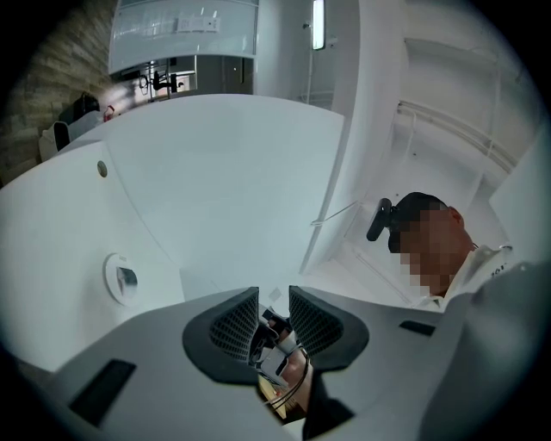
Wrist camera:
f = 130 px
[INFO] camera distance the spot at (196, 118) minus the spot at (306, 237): -111.2 centimetres
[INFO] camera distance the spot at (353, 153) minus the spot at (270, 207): 16.1 centimetres
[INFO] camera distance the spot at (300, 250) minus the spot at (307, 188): 60.2 centimetres
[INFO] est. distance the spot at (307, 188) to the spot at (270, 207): 36.0 centimetres
